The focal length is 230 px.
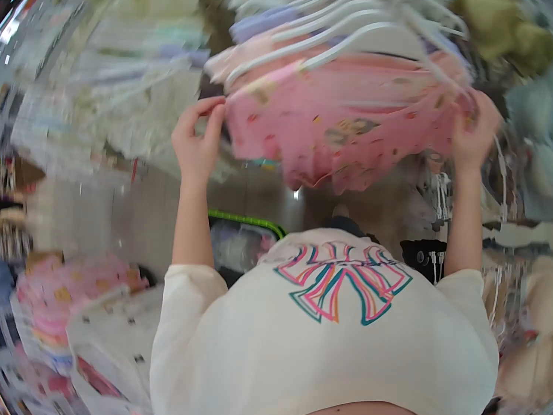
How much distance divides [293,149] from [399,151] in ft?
0.749

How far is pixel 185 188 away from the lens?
30.7cm

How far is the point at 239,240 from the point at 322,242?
2.810ft

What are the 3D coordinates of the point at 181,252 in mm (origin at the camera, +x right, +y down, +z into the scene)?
(-146, 68, 324)

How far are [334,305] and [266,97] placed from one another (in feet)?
0.876

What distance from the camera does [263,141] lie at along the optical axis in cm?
43.6

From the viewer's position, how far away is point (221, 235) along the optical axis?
1232 millimetres

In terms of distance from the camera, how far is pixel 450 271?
32.1 cm

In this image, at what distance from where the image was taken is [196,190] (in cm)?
30.9

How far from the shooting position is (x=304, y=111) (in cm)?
32.1

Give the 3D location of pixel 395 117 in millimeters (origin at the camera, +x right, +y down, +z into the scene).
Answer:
(194, -149, 317)

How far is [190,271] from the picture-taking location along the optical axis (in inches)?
12.18

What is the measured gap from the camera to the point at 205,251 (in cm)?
34.5

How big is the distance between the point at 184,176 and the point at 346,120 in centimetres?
26.3

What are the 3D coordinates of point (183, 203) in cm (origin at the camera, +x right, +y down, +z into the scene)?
(-13.4, -0.6, 31.2)

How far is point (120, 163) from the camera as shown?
78.6 centimetres

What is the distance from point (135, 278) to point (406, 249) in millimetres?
1256
